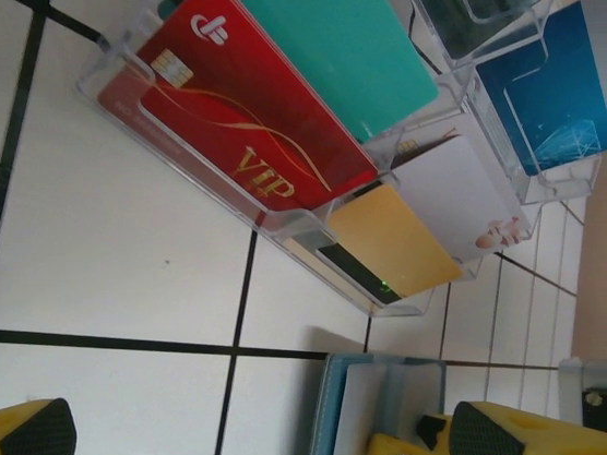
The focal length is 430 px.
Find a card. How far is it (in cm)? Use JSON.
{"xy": [215, 87], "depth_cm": 13.4}
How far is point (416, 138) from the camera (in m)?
0.165
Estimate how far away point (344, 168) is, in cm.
16.1
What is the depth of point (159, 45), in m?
0.123
